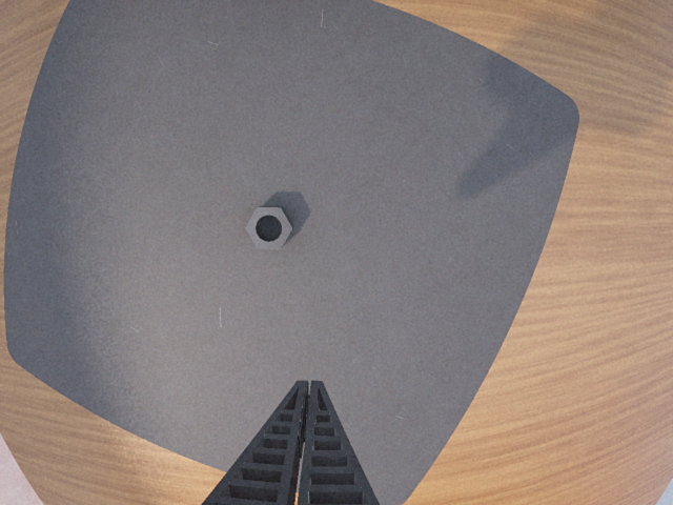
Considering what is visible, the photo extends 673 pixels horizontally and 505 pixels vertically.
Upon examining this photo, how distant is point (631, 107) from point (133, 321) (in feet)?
1.507

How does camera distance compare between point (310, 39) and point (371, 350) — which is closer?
point (310, 39)

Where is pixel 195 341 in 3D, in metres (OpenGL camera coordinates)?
(-0.105, -0.066, -0.234)

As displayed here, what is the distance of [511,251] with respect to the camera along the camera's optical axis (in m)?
0.225

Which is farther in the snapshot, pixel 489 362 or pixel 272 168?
pixel 489 362

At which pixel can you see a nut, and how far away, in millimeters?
(261, 237), 211 millimeters

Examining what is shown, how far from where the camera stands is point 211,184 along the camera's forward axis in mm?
214

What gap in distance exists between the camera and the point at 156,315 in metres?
0.230

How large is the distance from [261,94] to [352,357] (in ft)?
0.628

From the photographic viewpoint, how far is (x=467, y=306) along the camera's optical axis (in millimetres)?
232

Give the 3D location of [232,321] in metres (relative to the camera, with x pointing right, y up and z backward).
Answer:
(-0.073, -0.049, -0.231)

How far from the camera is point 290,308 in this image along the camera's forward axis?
0.230 meters

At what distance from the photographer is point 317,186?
0.215 metres

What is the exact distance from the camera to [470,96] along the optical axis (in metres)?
0.205

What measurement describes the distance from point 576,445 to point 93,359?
1.609ft

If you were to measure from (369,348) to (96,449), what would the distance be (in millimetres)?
313

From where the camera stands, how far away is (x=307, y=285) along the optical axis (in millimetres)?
227

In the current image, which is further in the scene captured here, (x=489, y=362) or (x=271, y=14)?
(x=489, y=362)
